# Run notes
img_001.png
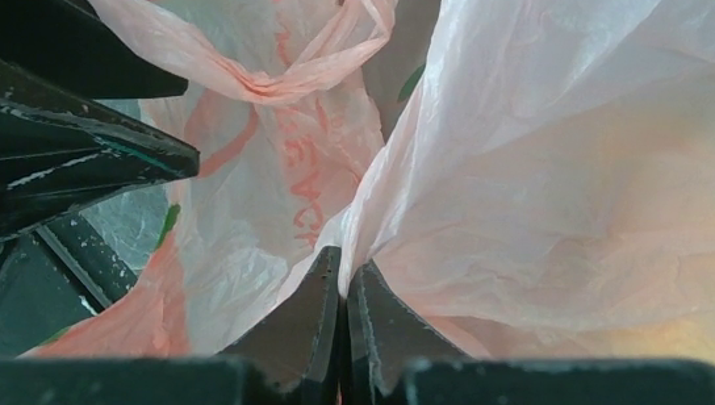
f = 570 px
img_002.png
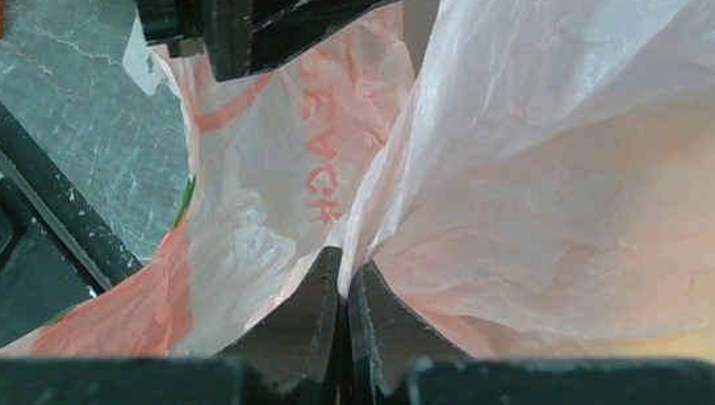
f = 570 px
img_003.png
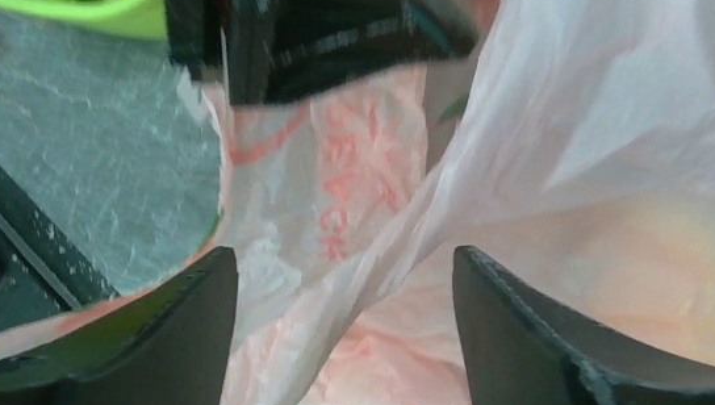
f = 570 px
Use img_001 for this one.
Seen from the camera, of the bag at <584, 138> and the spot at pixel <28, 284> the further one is the spot at pixel <28, 284>.
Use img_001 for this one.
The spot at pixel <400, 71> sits 30.2 cm from the camera.
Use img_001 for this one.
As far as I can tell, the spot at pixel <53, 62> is 21.3 cm from the camera.
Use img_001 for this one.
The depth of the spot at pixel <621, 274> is 22.7 cm.
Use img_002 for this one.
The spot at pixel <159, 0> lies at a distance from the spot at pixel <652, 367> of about 14.6 cm.
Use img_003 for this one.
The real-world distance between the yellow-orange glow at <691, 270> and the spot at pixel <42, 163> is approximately 41.0 cm.
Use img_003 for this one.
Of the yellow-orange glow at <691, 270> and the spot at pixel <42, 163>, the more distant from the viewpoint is the spot at pixel <42, 163>.
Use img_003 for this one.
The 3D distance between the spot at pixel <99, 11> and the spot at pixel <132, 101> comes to 9.1 cm.
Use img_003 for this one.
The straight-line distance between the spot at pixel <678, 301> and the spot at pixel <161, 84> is 33.4 cm.
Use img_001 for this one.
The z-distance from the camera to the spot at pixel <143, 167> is 20.3 cm.
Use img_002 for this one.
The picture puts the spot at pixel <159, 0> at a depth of 14.6 cm.
